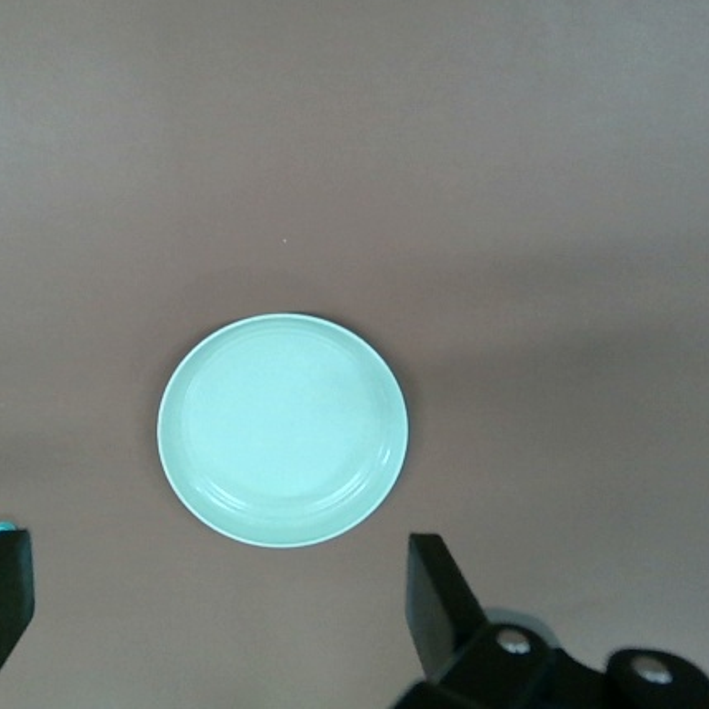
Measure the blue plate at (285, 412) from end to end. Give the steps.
Physical size ≈ 19.7 cm
Opposite edges: (159, 430), (407, 430)
Size in pixels = 407 - 159 = 248 px
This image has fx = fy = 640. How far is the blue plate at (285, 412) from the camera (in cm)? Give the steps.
Distance = focal length × physical size / size in pixels = 640 × 19.7 / 248 = 50.8 cm
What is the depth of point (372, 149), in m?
0.479
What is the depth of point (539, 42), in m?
0.461
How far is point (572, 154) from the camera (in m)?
0.478
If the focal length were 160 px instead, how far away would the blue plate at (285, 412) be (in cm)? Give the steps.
Distance = focal length × physical size / size in pixels = 160 × 19.7 / 248 = 12.7 cm
